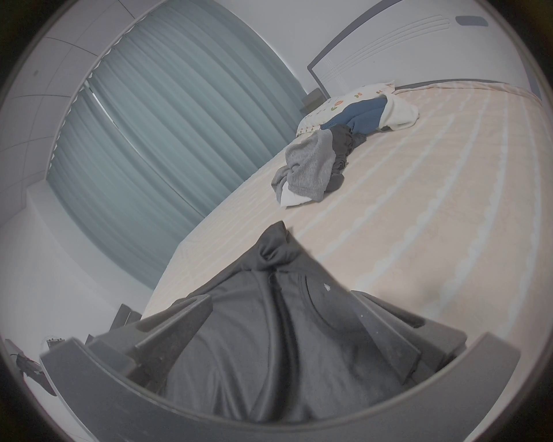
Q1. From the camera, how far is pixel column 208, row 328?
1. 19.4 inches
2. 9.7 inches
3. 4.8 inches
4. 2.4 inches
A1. 2.

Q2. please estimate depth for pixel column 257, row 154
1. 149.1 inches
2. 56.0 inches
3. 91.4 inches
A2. 2.

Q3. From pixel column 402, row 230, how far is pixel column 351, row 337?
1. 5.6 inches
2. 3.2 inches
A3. 1.

